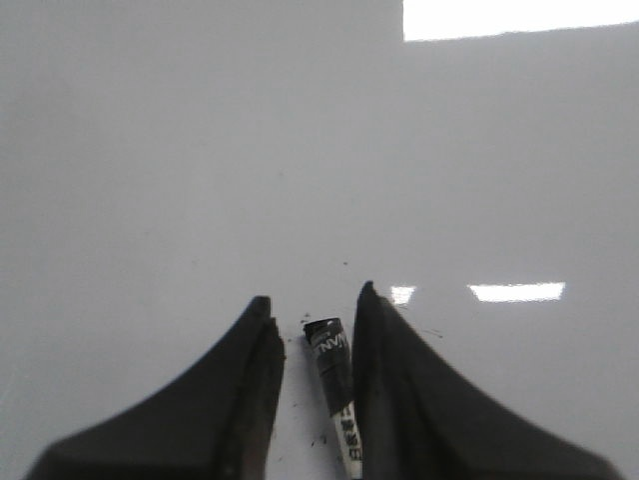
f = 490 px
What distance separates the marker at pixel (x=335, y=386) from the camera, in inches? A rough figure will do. approximately 10 in
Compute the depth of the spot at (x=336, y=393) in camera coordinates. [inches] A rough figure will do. approximately 10 in
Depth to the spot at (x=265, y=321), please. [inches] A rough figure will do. approximately 4 in
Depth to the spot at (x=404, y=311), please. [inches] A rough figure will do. approximately 11 in
